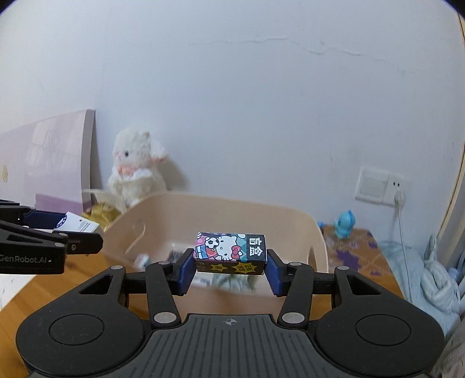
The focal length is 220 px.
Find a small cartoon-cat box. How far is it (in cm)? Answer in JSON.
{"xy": [231, 251], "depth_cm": 13.0}
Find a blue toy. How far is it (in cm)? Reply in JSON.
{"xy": [344, 222], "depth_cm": 47.6}
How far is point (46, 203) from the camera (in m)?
0.605
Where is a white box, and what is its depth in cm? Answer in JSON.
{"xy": [77, 225], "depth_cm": 16.8}
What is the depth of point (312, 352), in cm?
4.2
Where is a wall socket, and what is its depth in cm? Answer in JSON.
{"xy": [379, 186], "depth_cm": 47.7}
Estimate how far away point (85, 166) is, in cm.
55.5
